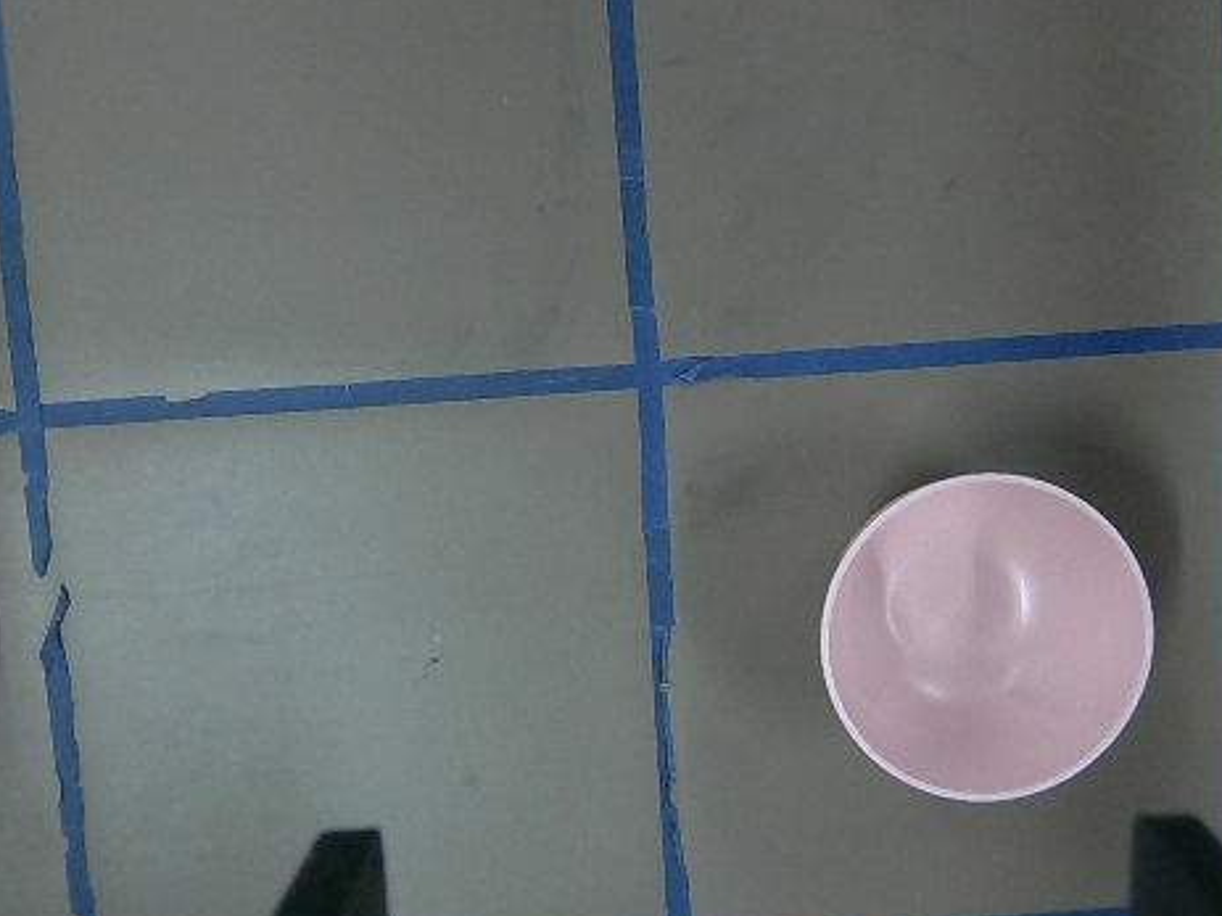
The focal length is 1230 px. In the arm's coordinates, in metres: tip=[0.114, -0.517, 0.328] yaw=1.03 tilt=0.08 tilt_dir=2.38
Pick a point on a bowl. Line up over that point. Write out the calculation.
Bowl: pixel (985, 637)
Spot straight below the gripper: (684, 536)
Offset right in the image ≈ 0.116 m
Offset up in the image ≈ -0.042 m
Image right, in the arm's axes = (cos(yaw), sin(yaw)) = (cos(1.03), sin(1.03)) = (0.515, 0.857)
Image up, in the arm's axes = (-sin(yaw), cos(yaw)) = (-0.857, 0.515)
Move = offset right × image right + offset up × image up = 0.116 × (0.515, 0.857) + (-0.042) × (-0.857, 0.515) = (0.096, 0.078) m
New position = tip + move = (0.114, -0.517) + (0.096, 0.078) = (0.210, -0.439) m
Distance to move = √(0.096² + 0.078²) = 0.124 m
Already lined up (within 0.02 m)? 0.124 ≥ 0.02, so no
